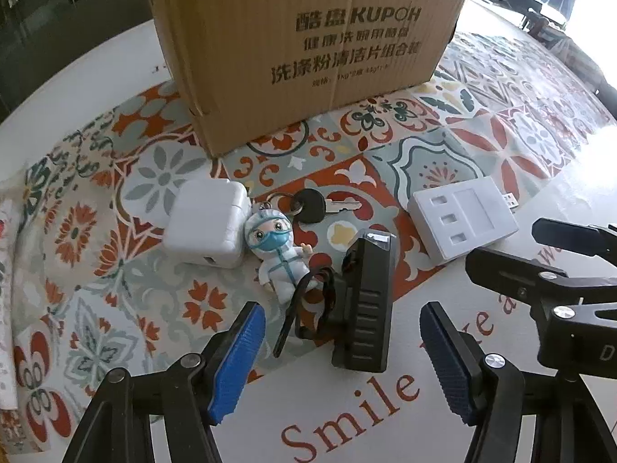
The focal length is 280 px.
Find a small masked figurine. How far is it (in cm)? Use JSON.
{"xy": [278, 253], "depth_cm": 14.0}
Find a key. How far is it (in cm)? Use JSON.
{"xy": [314, 206], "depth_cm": 17.3}
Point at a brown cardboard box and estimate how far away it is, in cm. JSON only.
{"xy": [300, 31], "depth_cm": 12.7}
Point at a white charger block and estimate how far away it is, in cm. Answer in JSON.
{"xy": [207, 224], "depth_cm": 13.2}
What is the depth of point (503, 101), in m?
0.277
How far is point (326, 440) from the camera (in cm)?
12.0
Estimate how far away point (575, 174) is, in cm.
24.7
